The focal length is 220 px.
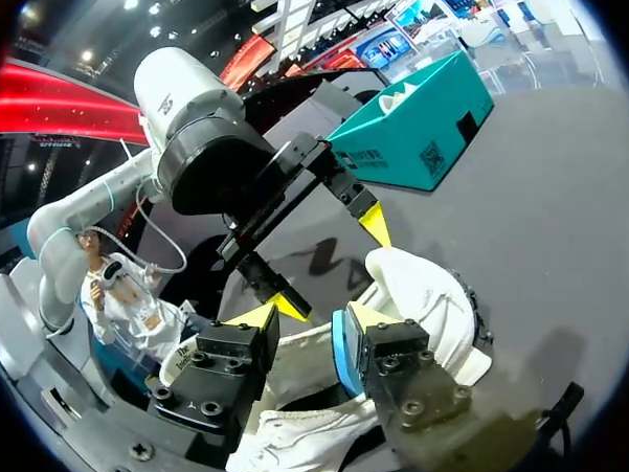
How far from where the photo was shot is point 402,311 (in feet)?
0.330

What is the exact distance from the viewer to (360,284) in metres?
0.303

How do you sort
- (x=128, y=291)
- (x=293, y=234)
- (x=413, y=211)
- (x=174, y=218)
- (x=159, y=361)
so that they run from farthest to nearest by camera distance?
(x=174, y=218) → (x=128, y=291) → (x=159, y=361) → (x=293, y=234) → (x=413, y=211)

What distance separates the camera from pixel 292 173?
0.163 m

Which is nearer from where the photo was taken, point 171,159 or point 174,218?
point 171,159

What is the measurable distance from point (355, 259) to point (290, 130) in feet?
7.982

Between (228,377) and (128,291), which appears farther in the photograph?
(128,291)

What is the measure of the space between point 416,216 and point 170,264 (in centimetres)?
296.4

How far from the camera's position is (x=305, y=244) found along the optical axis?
1.839ft

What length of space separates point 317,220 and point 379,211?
0.466 m

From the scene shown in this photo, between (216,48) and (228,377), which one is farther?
(216,48)

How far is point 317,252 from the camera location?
0.476 meters

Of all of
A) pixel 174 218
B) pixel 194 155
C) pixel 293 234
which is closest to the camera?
pixel 194 155

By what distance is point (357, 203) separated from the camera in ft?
0.509

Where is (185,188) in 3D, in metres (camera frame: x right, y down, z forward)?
(-0.077, -0.027, 0.114)

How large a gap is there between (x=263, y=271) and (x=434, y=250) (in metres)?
0.197

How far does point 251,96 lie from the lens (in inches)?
83.53

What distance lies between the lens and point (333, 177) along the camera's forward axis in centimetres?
16.1

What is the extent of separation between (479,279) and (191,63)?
1.248 ft

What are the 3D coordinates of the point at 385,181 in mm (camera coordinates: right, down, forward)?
(150, -113, 440)

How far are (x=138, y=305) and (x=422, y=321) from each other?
4.299 ft

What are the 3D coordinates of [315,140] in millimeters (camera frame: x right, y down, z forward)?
(1, -69, 152)

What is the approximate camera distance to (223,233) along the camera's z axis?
2580 mm
